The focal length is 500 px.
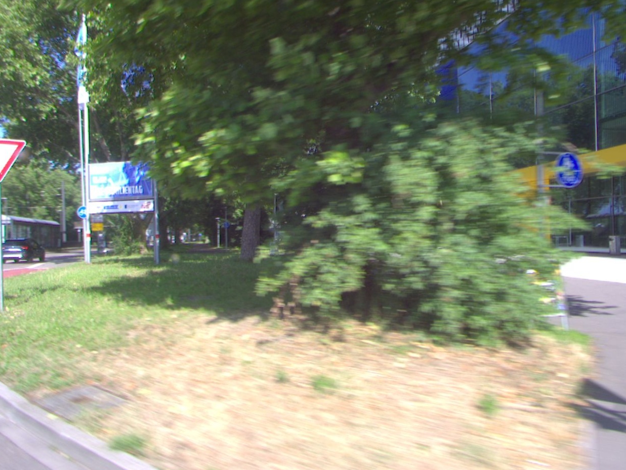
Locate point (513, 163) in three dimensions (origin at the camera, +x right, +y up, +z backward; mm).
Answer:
(2660, 912, -6475)

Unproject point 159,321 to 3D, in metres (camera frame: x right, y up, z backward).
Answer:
(-2.25, -1.22, -7.37)

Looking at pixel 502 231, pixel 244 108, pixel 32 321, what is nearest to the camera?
pixel 502 231

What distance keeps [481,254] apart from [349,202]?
164 cm

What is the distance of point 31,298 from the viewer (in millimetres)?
10234

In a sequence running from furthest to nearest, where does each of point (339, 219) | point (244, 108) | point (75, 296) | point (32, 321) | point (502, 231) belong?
point (75, 296)
point (32, 321)
point (244, 108)
point (502, 231)
point (339, 219)

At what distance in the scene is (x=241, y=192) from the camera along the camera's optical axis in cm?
616

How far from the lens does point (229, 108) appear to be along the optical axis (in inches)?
257

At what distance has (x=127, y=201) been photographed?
22.8m

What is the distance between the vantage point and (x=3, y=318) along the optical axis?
822 cm

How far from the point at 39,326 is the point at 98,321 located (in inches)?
30.9

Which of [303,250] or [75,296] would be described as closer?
[303,250]

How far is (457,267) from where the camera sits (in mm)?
5385

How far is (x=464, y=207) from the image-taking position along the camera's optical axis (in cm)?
543

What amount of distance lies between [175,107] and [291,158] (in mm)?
1469

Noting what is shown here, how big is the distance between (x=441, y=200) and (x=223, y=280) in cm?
948

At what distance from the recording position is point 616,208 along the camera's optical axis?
25.8 meters

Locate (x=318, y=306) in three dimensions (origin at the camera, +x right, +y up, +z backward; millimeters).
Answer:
(61, -769, -5583)

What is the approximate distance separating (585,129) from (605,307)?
161 ft

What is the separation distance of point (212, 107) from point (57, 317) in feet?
14.6

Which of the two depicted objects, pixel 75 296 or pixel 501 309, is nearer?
pixel 501 309

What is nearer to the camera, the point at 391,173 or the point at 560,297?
the point at 391,173

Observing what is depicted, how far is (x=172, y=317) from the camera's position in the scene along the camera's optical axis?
7.41m
